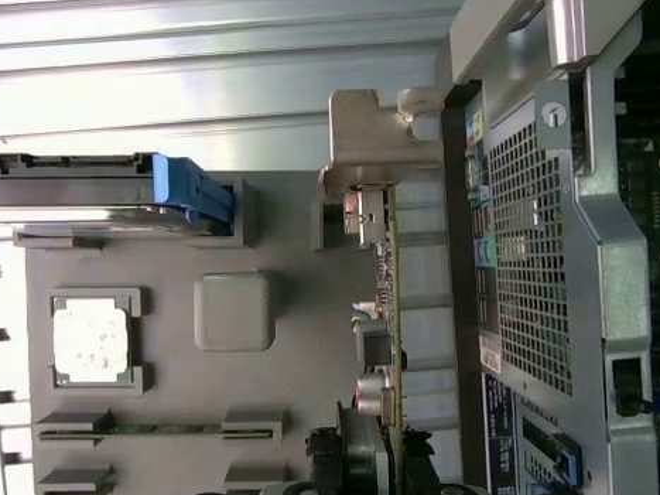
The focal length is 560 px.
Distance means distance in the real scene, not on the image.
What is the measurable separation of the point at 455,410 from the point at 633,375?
0.18 meters

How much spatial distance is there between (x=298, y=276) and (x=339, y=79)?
12.5cm

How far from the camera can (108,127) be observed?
1.166ft

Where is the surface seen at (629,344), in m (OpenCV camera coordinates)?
(0.100, 0.032, 0.182)

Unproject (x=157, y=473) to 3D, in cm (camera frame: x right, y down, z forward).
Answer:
(-10.9, 14.2, 34.2)

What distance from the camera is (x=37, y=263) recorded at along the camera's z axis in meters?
0.34

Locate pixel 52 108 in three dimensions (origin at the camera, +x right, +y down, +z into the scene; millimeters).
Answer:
(-174, -87, 356)

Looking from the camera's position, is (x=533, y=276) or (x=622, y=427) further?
(x=533, y=276)

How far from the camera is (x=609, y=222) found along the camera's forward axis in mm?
190

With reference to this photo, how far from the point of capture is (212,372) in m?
0.34

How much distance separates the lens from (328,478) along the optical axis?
0.12 meters

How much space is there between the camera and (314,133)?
1.160ft

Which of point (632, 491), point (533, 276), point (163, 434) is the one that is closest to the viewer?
point (632, 491)

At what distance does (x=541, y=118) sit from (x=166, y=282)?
0.24 m

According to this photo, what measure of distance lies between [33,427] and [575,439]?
293mm

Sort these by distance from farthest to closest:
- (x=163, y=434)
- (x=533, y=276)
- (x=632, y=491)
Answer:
(x=163, y=434) > (x=533, y=276) > (x=632, y=491)

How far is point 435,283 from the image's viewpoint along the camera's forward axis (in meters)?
0.35

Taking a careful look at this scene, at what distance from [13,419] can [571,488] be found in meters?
0.33

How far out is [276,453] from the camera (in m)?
0.34

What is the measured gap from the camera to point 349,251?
1.135 feet

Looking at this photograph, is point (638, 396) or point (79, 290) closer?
point (638, 396)

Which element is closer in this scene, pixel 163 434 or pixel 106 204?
pixel 106 204

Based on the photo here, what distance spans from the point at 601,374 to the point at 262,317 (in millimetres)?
121
